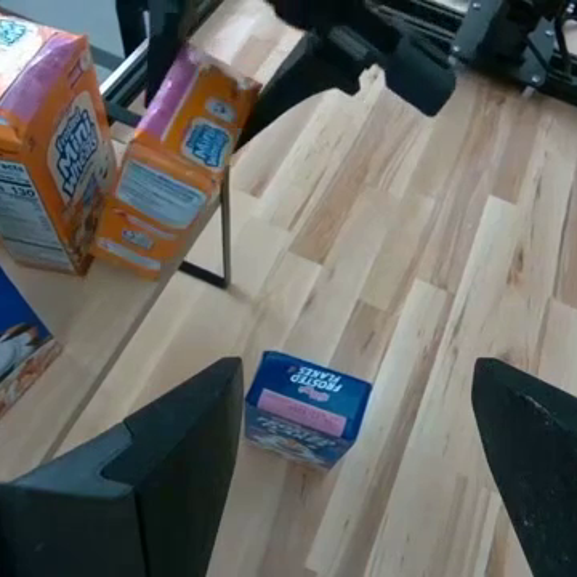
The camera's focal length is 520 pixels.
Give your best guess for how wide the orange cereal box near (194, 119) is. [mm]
Best guess: 43mm.
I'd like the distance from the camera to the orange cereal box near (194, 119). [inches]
The orange cereal box near (194, 119) sits about 9.6in away.
